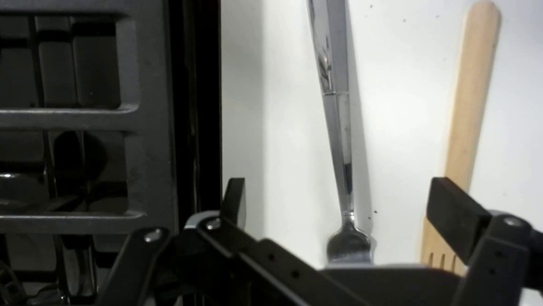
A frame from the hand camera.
[request] Could you estimate how far the spot at (x=303, y=56) is from the camera, in centimetres? A rough figure will do. Tell me briefly.
[reply] Approximately 18 centimeters.
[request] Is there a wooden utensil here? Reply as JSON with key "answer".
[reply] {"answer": "yes"}
[request] i need the depth for the tabletop @ (x=397, y=120)
(Unit: centimetres) A rough figure will do. Answer in a sentence.
[reply] I'd estimate 19 centimeters.
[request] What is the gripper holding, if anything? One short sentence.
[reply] The gripper does not appear to be holding anything.
[request] Distance from camera: which is greater, the point @ (x=336, y=78) or the spot at (x=448, y=294)? Answer in a sentence.
[reply] I think the point @ (x=336, y=78).
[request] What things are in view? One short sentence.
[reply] A shiny metal utensil, a slotted wooden utensil, a dark openwork rack or tray, a white surface and black gripper fingers are in view.
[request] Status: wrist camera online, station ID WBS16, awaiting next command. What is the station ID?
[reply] WBS16
